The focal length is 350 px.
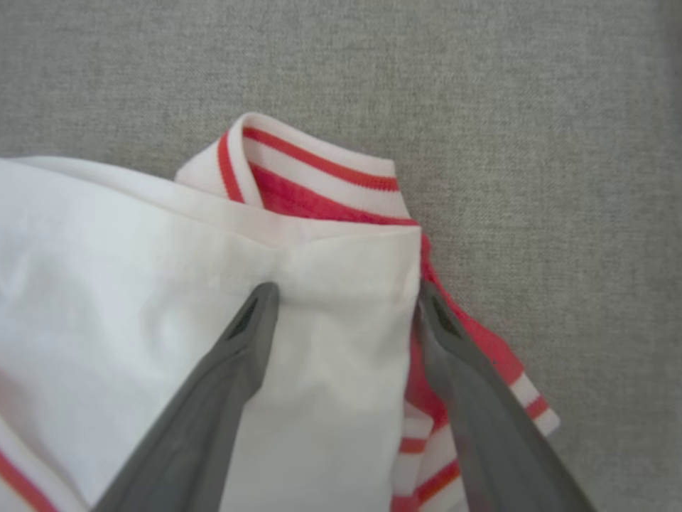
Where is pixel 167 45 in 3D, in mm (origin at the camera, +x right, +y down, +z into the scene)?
(-58, -70, 116)

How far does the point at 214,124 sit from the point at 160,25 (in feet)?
0.142

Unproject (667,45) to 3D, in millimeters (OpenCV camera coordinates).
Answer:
(100, -65, 96)

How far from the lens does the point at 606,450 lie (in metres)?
0.092

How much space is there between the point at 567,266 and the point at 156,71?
14.2 cm

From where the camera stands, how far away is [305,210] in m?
0.099

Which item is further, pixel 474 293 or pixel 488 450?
pixel 474 293

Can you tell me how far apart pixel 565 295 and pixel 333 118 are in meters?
0.085

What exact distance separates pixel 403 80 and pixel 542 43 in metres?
0.044

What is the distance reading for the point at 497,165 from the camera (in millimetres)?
98

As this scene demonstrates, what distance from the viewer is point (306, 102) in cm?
10.7

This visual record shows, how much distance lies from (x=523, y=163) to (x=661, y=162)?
4.0 centimetres

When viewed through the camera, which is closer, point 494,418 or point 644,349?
point 494,418

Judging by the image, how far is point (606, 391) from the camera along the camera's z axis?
0.302 ft

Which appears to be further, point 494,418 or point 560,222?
point 560,222

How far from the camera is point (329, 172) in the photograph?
0.323 feet

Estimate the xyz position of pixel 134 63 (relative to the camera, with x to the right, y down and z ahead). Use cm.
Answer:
(-7.0, -6.5, 11.6)

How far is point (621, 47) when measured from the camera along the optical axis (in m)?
0.098

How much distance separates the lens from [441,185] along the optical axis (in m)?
0.100

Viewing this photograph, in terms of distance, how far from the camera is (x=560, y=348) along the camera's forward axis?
9.4cm
